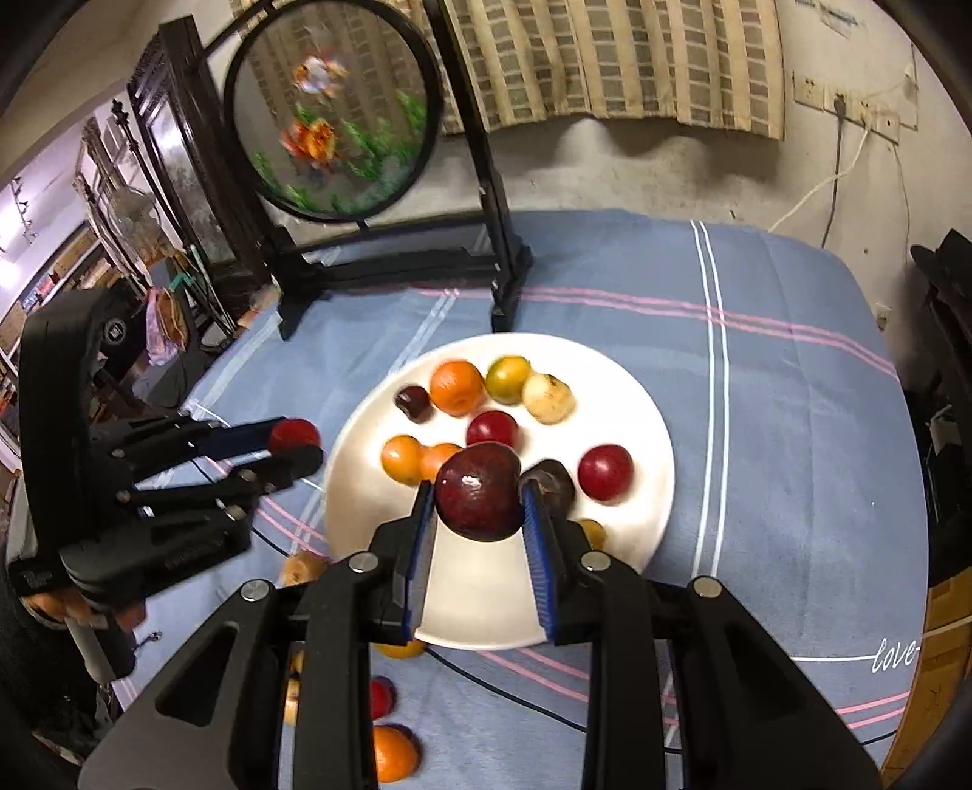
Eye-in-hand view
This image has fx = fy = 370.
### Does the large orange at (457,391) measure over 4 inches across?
no

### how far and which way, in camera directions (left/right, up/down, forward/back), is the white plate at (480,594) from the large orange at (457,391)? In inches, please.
0.7 inches to the right; 5.3 inches down; 3.0 inches back

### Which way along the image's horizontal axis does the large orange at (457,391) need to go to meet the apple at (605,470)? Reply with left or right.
right

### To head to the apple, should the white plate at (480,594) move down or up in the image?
up

